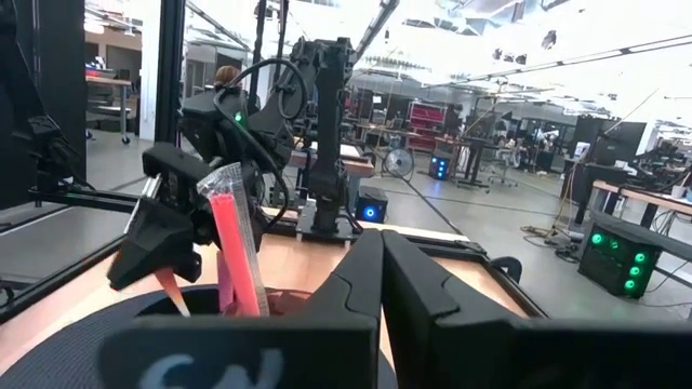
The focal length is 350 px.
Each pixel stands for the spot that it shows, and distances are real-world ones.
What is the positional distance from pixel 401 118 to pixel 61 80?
393.4 centimetres

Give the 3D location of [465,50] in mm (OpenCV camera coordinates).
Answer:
(1686, -1963, 4814)

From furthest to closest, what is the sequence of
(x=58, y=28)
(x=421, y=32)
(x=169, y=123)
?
(x=421, y=32), (x=58, y=28), (x=169, y=123)

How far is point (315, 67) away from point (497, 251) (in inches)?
122.94

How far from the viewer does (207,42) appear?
4667 millimetres

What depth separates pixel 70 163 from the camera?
78.0 cm

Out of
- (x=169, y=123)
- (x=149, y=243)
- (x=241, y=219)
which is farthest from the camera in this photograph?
(x=169, y=123)

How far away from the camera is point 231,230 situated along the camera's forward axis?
118mm

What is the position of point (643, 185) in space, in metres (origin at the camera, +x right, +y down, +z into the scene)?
(2.679, -0.054, 3.076)

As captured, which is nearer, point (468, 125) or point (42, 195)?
point (42, 195)

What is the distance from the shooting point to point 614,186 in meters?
3.079

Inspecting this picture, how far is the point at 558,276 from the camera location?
289.0 centimetres

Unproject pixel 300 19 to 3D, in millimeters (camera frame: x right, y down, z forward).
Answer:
(-562, -2188, 4424)

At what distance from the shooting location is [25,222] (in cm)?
233.8

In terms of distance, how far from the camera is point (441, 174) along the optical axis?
521.2cm

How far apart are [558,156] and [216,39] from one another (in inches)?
202.63

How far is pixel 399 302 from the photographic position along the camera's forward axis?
3.06 inches

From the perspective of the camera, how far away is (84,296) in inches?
18.77

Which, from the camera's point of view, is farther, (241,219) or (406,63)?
(406,63)

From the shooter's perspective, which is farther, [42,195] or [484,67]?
[484,67]

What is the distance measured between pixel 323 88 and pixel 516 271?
572 mm

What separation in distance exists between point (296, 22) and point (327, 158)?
4.282 meters

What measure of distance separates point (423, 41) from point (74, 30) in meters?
3.929
